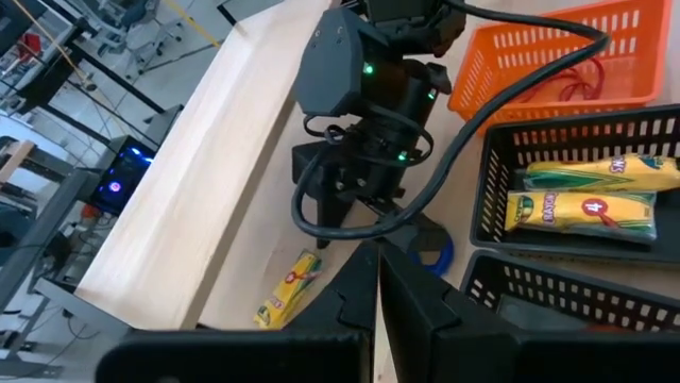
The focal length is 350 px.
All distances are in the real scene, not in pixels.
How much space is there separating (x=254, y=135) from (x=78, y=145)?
3542mm

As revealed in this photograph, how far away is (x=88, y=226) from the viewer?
242.8 cm

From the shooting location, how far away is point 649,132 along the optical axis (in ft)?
0.801

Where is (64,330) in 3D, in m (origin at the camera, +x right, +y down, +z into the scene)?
(-1.915, 0.931, 2.341)

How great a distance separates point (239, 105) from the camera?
358 mm

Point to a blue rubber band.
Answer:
(435,250)

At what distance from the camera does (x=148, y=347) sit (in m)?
0.035

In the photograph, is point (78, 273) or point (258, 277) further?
point (78, 273)

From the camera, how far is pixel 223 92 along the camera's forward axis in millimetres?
399

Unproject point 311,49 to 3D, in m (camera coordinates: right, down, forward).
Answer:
(-0.025, -0.117, 0.277)

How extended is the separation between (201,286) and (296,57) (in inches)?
9.07

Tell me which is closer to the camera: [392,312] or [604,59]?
[392,312]

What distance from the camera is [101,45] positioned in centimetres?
383.1

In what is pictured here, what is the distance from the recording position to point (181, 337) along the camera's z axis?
0.035 m

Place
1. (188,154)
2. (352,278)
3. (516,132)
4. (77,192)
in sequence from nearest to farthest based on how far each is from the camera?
(352,278)
(516,132)
(188,154)
(77,192)

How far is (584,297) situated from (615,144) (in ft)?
0.410

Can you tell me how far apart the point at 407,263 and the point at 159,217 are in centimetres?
30.6

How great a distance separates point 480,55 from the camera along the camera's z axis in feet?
1.182
